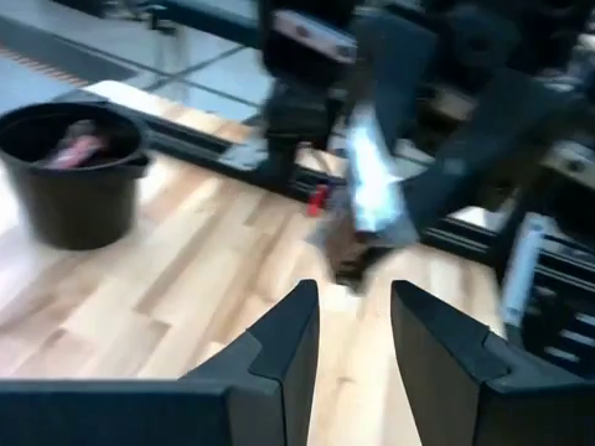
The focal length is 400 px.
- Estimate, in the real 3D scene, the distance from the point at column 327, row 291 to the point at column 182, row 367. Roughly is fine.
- About 7 inches.
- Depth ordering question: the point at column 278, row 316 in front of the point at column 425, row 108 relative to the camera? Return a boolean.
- True
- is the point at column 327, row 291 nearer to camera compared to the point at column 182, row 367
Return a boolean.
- False
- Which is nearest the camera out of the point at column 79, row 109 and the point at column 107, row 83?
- The point at column 79, row 109.
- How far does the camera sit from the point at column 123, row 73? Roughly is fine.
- About 118 inches.
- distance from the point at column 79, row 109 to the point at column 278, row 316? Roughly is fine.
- About 19 inches.
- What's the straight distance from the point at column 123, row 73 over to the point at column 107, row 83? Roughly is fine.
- About 100 inches.
